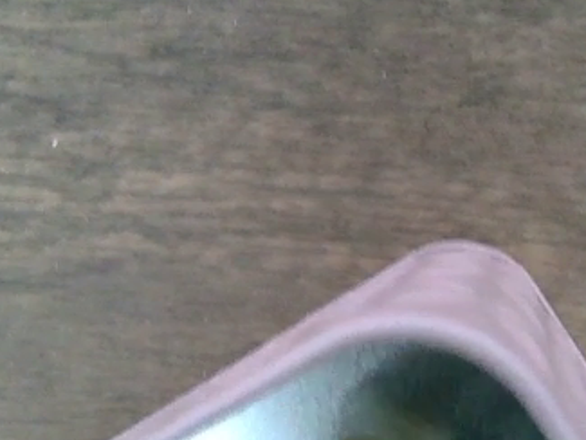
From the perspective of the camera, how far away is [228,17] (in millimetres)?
110

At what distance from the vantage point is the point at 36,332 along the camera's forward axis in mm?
124

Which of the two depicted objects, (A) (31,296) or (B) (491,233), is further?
(A) (31,296)

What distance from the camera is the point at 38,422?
125mm

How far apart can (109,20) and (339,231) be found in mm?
49

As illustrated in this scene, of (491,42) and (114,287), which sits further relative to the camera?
(114,287)

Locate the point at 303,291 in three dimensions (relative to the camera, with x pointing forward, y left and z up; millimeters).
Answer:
(108, -2, -11)

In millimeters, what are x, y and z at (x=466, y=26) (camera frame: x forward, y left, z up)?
(99, -24, 27)

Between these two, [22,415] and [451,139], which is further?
[22,415]

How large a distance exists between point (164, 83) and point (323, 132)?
0.087 ft

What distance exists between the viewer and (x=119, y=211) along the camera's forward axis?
0.117 metres

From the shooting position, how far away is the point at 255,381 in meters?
0.108

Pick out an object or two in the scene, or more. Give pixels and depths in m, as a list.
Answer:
- pink tin [507, 302]: 0.096 m

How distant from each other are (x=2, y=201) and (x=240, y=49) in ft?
0.160

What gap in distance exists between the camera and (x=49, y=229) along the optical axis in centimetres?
12.2

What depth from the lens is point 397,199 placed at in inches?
4.05

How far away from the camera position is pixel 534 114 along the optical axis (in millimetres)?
96
